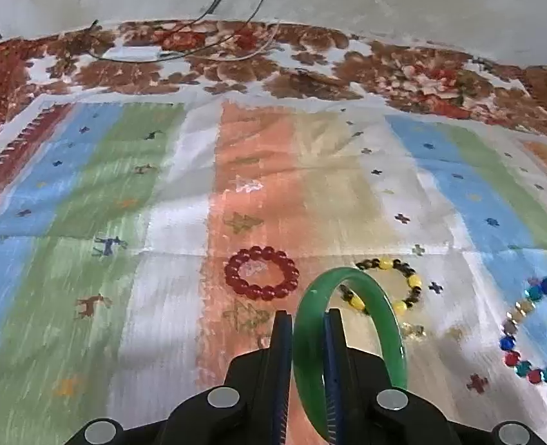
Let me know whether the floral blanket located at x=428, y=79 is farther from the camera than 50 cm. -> yep
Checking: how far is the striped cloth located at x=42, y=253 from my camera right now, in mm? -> around 363 mm
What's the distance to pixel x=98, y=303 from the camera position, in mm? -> around 325 mm
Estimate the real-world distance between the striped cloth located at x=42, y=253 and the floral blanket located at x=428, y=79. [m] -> around 0.921 m
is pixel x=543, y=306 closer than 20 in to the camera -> yep
